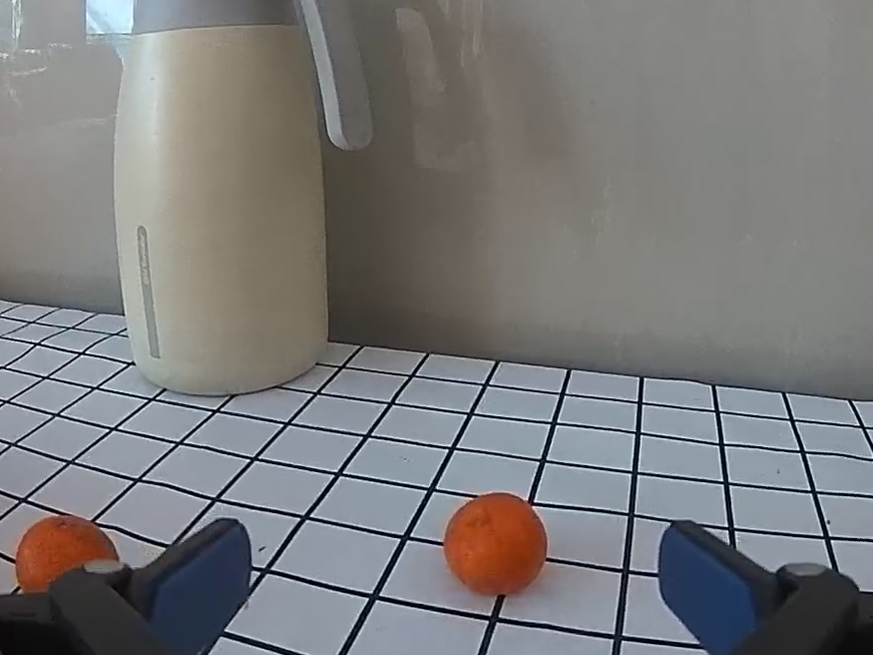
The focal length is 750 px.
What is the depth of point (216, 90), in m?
0.373
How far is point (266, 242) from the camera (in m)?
0.411
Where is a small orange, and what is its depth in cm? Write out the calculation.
Location: (496, 547)
Edges: (443, 544), (546, 544)
Size in pixels = 546 - 443 = 103 px
Real size ≈ 3.9 cm
Distance from the camera = focal length * real size / size in pixels = 750 * 3.9 / 103 = 28.4 cm
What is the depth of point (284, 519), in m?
0.323
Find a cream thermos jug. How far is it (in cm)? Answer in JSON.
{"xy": [240, 42], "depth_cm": 37.0}
